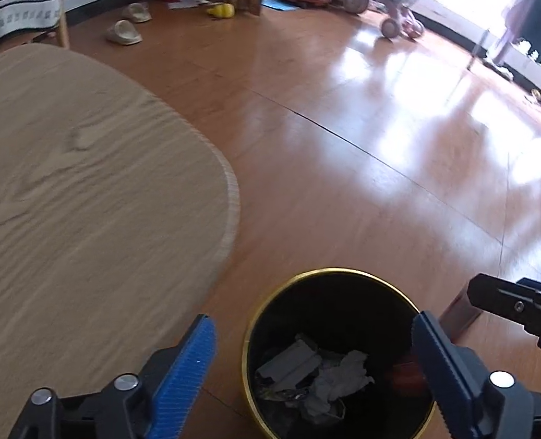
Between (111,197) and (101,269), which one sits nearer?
(101,269)

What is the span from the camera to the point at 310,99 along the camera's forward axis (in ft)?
3.601

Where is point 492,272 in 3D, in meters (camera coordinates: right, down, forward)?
(0.636, 0.151, 0.756)

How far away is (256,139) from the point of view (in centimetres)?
91.4

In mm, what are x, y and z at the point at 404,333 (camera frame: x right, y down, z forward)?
(179, 155, 388)

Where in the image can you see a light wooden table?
[23, 220]

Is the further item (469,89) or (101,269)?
(469,89)

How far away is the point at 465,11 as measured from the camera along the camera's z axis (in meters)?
1.968

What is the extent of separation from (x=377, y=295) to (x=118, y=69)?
1239 millimetres

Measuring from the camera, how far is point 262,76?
1149 mm

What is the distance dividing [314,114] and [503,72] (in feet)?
7.433

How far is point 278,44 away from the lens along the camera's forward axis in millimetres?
1375

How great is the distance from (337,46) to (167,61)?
88.2 cm

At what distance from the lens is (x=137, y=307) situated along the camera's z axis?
0.145m

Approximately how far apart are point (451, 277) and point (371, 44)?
1501 mm

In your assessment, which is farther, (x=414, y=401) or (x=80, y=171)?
(x=414, y=401)

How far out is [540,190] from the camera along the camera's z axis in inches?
43.03

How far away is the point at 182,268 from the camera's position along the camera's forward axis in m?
0.162
